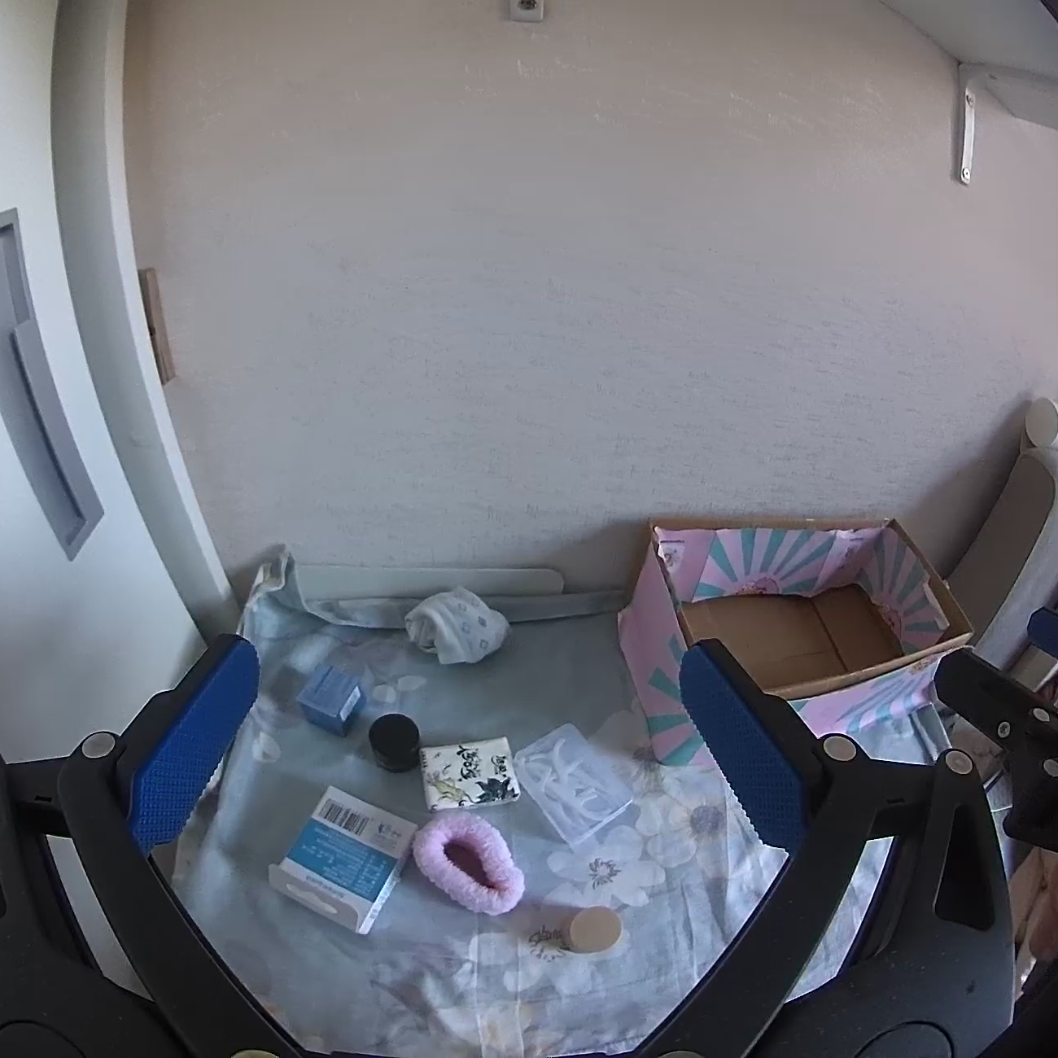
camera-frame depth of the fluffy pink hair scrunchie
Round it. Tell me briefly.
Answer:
About 25 cm from the camera.
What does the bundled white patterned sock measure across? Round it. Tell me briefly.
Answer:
7 cm wide.
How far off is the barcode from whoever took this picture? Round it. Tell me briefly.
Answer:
28 cm or so.
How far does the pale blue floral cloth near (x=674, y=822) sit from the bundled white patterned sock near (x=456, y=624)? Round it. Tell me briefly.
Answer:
Best guess: 23 cm.
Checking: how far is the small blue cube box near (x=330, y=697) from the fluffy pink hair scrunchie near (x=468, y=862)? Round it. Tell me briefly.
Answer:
Straight line: 15 cm.
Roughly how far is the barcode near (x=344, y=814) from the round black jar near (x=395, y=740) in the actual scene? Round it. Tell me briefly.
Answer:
Approximately 7 cm.
